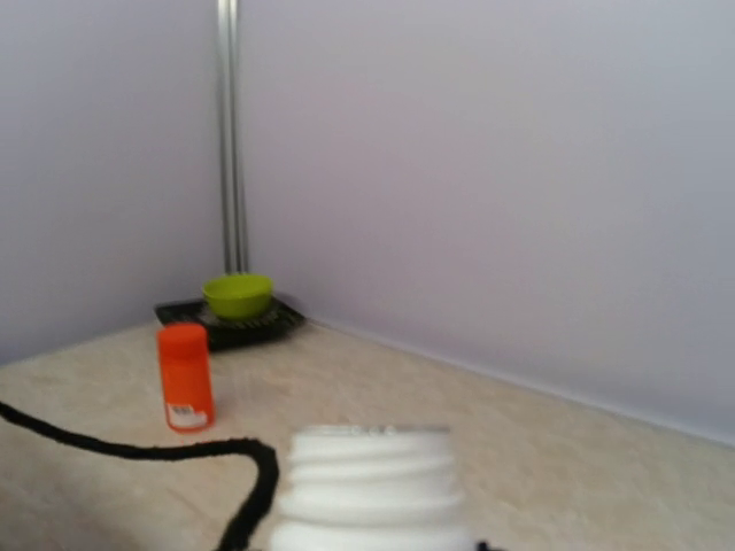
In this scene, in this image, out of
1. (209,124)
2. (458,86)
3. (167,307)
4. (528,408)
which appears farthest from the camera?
(209,124)

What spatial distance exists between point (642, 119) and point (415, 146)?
0.305 metres

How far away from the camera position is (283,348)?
826mm

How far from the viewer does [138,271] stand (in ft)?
3.090

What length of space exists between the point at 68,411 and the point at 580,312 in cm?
61.1

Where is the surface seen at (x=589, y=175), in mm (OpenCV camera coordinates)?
(257, -114, 631)

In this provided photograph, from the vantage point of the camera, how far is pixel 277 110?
0.946 m

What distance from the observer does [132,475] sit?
0.517 meters

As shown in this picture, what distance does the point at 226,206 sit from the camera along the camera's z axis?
3.443 feet

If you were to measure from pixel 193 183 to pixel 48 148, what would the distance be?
26.9cm

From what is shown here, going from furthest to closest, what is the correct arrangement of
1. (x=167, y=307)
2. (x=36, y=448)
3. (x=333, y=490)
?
(x=167, y=307)
(x=36, y=448)
(x=333, y=490)

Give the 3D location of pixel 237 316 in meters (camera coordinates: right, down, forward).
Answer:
(-0.191, 0.062, 0.890)

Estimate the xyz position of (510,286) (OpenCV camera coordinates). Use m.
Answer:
(0.188, 0.013, 0.726)

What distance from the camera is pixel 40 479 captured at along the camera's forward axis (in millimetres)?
499

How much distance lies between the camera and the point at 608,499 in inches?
18.93

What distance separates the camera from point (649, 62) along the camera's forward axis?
56.1 cm

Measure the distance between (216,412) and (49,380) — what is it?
253 millimetres

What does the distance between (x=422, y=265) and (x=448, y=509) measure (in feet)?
2.418

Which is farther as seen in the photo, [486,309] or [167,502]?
[486,309]

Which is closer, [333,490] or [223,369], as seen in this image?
[333,490]

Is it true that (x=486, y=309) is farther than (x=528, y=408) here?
Yes

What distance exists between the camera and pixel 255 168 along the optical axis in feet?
3.317

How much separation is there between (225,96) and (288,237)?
10.87 inches
